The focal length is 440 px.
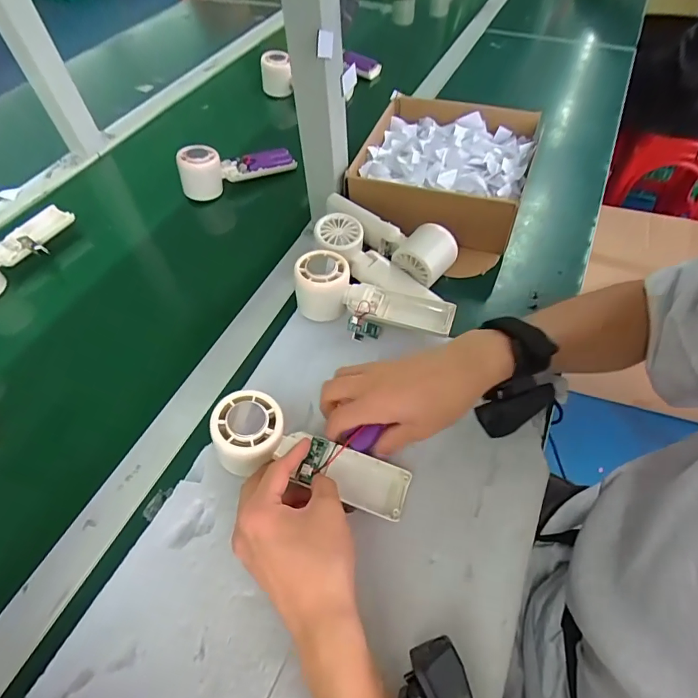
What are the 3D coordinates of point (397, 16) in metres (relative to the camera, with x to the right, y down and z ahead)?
(0.130, -0.891, 1.182)

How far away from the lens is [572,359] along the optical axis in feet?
1.317

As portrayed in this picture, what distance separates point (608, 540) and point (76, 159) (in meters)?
0.866

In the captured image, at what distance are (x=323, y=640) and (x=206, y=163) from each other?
57.0 cm

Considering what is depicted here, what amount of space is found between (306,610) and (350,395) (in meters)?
0.157

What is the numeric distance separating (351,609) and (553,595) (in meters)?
0.254

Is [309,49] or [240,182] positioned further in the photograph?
[240,182]

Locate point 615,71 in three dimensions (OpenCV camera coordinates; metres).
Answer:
(0.535, -0.557, 0.887)

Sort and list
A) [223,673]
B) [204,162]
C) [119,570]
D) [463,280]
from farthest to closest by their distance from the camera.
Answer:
[204,162] → [463,280] → [119,570] → [223,673]

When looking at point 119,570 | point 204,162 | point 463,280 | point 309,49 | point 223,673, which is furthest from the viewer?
point 204,162

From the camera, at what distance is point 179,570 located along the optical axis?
336mm

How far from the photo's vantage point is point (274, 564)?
0.887 ft

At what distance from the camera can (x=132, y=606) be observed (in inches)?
12.66

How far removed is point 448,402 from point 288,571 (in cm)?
16.0

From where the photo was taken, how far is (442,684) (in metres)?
0.259

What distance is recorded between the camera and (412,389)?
327 millimetres

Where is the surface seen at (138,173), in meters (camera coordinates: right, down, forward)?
(-0.372, -0.309, 0.779)

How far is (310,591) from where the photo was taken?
263 mm

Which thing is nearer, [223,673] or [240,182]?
[223,673]

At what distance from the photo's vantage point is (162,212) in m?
0.829

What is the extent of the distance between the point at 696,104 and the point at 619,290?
1078 mm

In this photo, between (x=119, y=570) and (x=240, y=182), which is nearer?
(x=119, y=570)

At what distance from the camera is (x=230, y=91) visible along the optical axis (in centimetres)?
80.3
